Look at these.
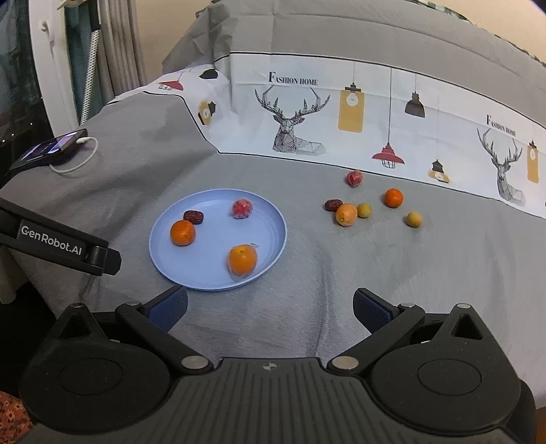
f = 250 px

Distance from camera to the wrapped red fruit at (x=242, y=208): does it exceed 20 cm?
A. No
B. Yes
B

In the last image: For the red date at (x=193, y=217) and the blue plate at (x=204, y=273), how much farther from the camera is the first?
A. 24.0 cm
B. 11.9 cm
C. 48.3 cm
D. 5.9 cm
D

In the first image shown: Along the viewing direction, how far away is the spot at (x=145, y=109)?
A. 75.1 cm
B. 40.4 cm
B

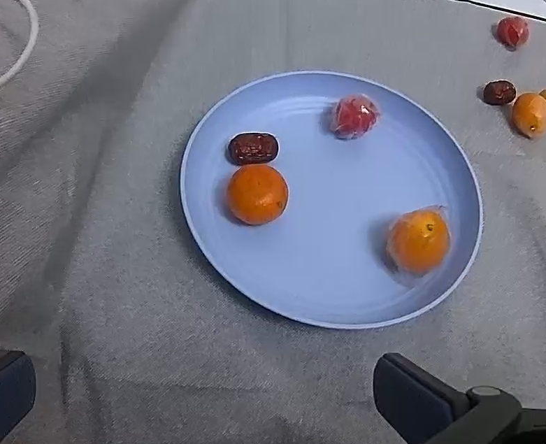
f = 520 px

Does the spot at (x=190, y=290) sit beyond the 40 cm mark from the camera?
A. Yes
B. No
B

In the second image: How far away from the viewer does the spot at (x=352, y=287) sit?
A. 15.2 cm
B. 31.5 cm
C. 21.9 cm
B

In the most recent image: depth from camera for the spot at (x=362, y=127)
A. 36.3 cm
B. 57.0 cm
A

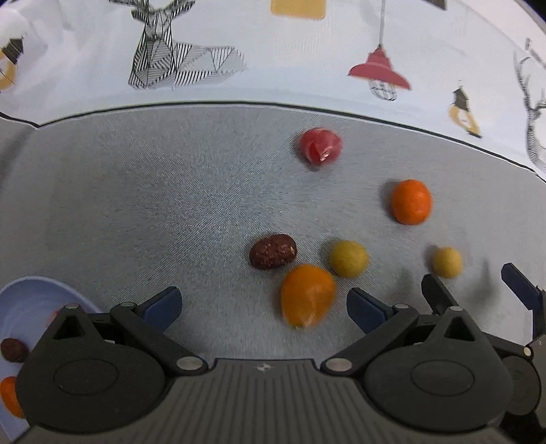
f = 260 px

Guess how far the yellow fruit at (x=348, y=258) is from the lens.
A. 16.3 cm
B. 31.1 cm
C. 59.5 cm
A

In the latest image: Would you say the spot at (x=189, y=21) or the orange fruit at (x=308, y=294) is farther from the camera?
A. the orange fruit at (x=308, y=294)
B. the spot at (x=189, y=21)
B

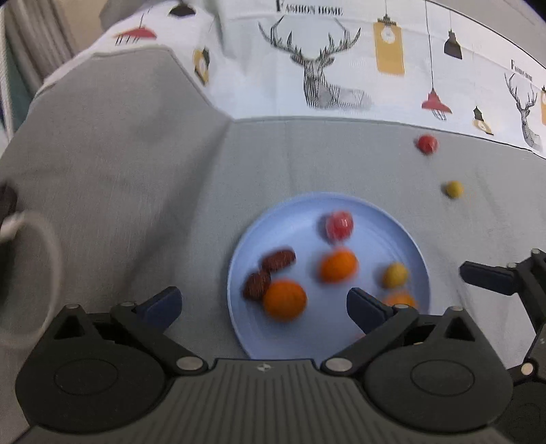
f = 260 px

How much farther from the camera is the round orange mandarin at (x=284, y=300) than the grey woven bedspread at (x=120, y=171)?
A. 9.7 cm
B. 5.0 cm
B

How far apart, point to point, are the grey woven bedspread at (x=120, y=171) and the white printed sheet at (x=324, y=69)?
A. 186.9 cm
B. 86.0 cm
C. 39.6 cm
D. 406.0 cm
C

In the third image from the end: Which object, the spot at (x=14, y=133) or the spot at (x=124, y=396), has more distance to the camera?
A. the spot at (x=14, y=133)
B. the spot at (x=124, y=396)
B

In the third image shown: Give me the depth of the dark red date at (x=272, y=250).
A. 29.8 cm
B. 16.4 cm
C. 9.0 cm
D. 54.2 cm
B

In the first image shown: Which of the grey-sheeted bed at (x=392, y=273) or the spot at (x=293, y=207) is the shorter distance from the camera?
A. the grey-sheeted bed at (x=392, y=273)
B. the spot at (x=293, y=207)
A

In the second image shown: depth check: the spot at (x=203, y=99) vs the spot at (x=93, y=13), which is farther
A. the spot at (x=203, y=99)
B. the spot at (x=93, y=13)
A

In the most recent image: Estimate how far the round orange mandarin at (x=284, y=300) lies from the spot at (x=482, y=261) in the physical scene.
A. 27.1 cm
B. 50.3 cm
A

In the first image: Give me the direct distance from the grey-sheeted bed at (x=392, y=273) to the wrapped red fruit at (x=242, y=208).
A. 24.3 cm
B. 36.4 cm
A

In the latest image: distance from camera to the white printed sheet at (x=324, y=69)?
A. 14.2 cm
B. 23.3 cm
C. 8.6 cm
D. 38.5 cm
D

